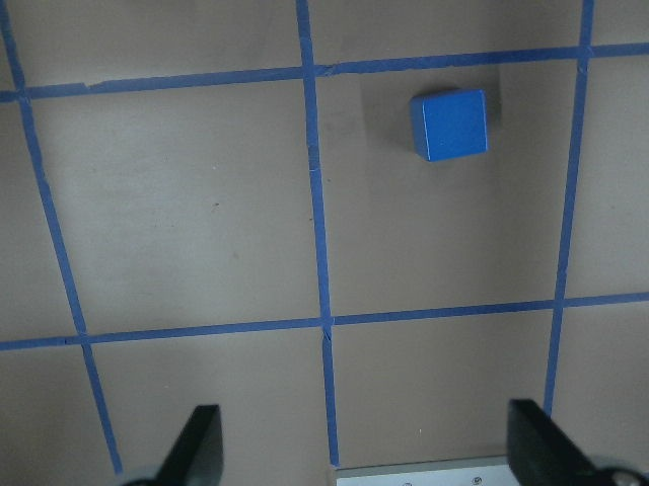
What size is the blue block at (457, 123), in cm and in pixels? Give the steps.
Physical size: about 5.9 cm
Endpoints: (412, 130), (485, 120)
Size in the image = sqrt((485 - 412)^2 + (130 - 120)^2) = 74 px
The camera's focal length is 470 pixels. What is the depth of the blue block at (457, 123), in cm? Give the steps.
Distance = focal length * physical size / size in the image = 470 * 5.9 / 74 = 37.5 cm
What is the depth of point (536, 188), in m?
0.438
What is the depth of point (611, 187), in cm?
44.0
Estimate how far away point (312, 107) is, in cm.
40.8
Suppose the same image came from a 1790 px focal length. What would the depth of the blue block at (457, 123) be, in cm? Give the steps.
Distance = focal length * physical size / size in the image = 1790 * 5.9 / 74 = 142.7 cm
